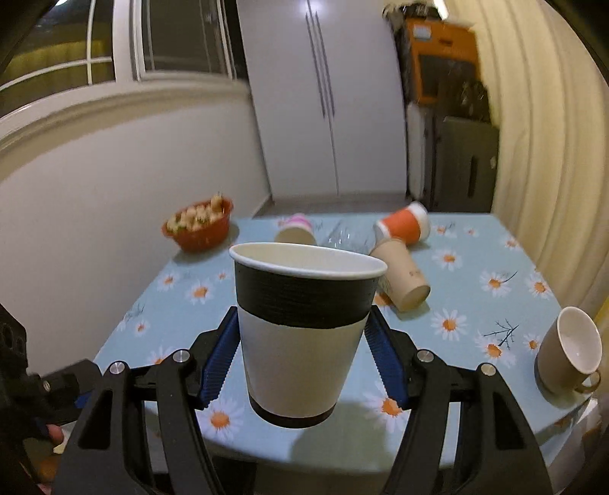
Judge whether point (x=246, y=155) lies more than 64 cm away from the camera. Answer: Yes.
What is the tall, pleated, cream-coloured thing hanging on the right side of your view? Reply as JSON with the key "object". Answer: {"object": "curtain"}
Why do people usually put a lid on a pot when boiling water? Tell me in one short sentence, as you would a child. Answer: A lid keeps the heat in, so the water boils faster.
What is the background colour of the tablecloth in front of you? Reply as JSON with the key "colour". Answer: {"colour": "light blue"}
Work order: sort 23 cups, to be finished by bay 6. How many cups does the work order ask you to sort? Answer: 23 cups
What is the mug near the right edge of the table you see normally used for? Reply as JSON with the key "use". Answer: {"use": "holding drinks such as coffee or tea"}
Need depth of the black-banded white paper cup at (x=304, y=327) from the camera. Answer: 8.1 cm.
